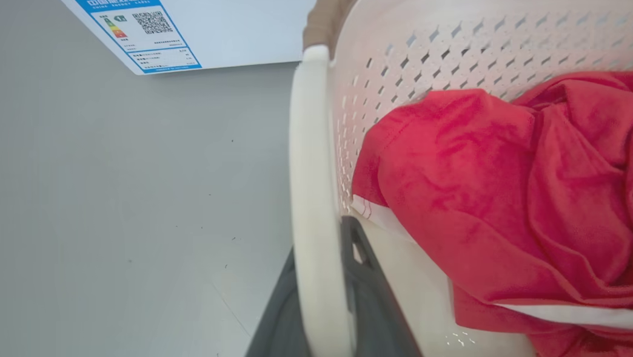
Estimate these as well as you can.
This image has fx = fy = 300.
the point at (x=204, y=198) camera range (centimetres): 24.8
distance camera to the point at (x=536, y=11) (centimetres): 14.2
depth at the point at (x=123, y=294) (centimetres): 23.8
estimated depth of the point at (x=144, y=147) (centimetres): 26.3
